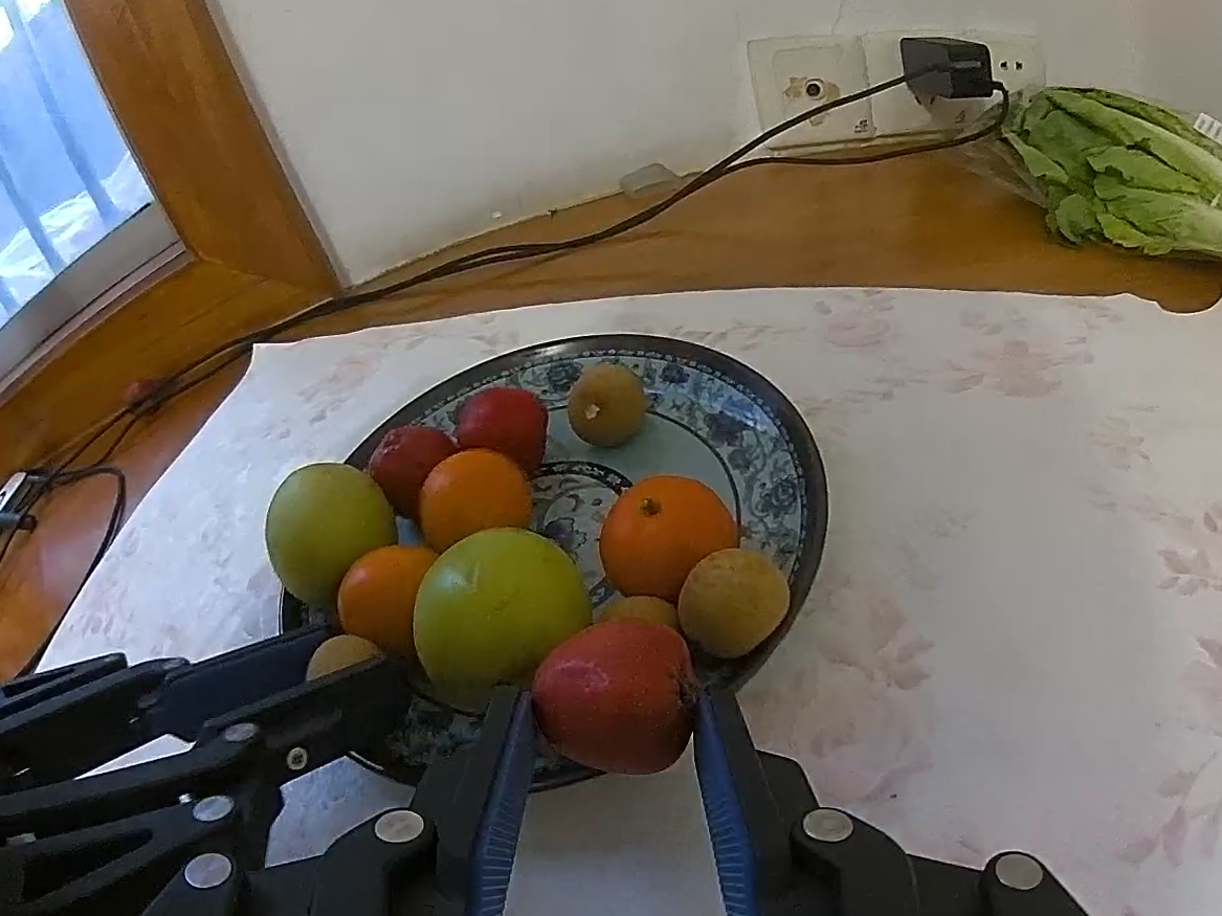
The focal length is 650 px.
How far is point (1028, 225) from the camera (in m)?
0.28
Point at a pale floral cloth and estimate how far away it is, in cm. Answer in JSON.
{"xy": [1108, 627], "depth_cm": 13.7}
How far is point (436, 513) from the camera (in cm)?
18.1
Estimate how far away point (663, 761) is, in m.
0.12
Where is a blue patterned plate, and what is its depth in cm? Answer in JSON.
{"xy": [718, 423], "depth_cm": 21.2}
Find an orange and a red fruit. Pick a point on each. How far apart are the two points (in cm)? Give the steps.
Orange: pixel (666, 522), depth ≈ 15.8 cm
Red fruit: pixel (614, 693), depth ≈ 11.3 cm
Offset across the image ≈ 3.4 cm
Depth offset = 15.8 − 11.3 = 4.5 cm
Total distance = √(offset across the image² + depth offset²) = √(3.4² + 4.5²) = 5.6 cm
